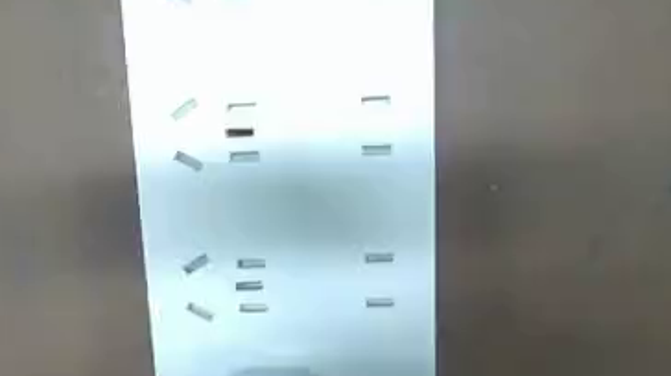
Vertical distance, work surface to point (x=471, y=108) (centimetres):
0.0
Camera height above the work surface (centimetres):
21.4
